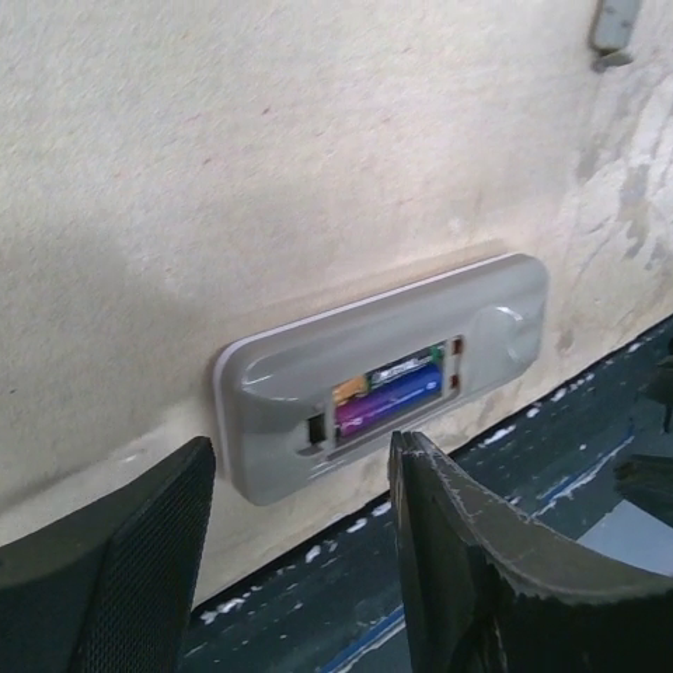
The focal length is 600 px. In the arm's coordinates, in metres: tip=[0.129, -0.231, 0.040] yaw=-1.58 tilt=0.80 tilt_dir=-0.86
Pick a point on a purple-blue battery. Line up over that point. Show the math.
Purple-blue battery: at (421, 384)
Where the gripper would land: (281, 421)
Gap right in the picture ≈ 0.053 m
Gap up in the picture ≈ -0.005 m (as if seen from straight overhead; perspective puts the point's pixel above the landing spot)
Picture right, in the arm's axes = (cos(yaw), sin(yaw)) = (cos(-1.58), sin(-1.58)) = (-0.009, -1.000)
Picture up, in the arm's axes = (-sin(yaw), cos(yaw)) = (1.000, -0.009)
Move = gap right × picture right + gap up × picture up = 0.053 × (-0.009, -1.000) + (-0.005) × (1.000, -0.009) = (-0.005, -0.053) m
New position = tip + move = (0.129, -0.231) + (-0.005, -0.053) = (0.124, -0.284) m
Length of the move = √((-0.005)² + (-0.053)²) = 0.053 m
Lined up to begin with (within 0.02 m)? 0.053 ≥ 0.02, so no
